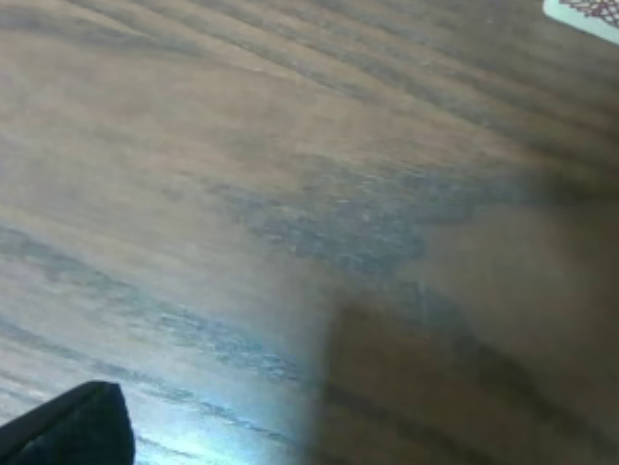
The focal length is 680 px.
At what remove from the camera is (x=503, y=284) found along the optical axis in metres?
0.17

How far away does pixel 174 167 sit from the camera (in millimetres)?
190

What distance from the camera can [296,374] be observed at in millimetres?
173

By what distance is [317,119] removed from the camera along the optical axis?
0.614 feet

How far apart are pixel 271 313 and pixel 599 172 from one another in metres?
0.09

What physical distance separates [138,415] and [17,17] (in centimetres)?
11.8

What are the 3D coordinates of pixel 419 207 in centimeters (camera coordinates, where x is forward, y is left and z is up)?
(17.7, -3.0, 0.7)

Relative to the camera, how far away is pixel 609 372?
0.16 meters

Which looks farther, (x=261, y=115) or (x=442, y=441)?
(x=261, y=115)

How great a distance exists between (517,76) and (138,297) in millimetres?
117

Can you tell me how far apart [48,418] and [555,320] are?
12.1 cm

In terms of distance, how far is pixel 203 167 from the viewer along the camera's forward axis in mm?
189

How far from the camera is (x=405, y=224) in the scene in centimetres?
17.7

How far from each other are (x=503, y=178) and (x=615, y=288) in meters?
0.04

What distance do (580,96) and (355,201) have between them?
69mm

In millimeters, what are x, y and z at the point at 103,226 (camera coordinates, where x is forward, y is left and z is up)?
(190, 52, 2)

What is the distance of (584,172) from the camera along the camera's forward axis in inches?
6.80

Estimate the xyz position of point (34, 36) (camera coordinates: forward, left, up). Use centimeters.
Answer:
(20.5, 7.7, 5.6)

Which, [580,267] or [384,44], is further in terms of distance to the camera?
[384,44]

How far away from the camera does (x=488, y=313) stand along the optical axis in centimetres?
16.9

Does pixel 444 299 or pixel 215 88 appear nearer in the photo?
pixel 444 299
